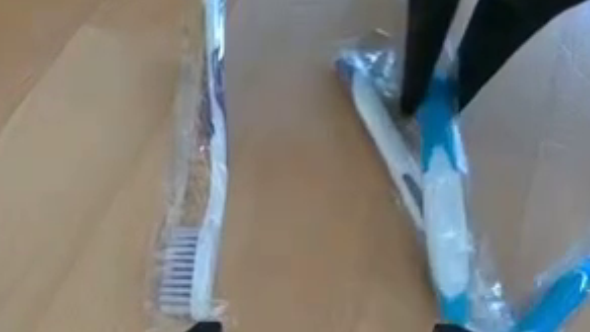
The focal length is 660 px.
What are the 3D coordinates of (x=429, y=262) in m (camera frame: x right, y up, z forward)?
(0.048, -0.035, 0.234)

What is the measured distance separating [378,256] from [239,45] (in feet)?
0.34

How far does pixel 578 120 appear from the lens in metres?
0.29

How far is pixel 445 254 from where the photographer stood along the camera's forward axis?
0.23 m

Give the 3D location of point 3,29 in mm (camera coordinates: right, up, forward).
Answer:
(-111, 51, 249)

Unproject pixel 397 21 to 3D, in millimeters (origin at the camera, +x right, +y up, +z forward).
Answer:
(45, 63, 301)

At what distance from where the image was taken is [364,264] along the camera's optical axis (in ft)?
0.75

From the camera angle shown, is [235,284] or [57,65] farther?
[57,65]

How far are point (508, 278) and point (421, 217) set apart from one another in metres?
0.04

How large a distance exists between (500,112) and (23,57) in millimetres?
193

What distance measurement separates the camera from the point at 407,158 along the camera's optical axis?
0.25 meters

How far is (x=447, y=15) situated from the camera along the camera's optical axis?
24.0cm

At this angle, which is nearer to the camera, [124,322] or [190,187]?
[124,322]

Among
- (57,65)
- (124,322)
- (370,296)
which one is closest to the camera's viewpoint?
(124,322)

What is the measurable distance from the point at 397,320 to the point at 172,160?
97 mm

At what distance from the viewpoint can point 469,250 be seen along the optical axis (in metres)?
0.24

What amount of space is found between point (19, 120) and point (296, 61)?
0.11 m

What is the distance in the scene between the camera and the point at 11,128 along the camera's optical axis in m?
0.23

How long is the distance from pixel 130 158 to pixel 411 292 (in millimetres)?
109

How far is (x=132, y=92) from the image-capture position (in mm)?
247

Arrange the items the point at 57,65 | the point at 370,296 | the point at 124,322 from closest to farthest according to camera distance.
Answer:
the point at 124,322, the point at 370,296, the point at 57,65

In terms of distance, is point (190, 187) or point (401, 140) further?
point (401, 140)

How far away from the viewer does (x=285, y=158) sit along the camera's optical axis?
24.7 cm
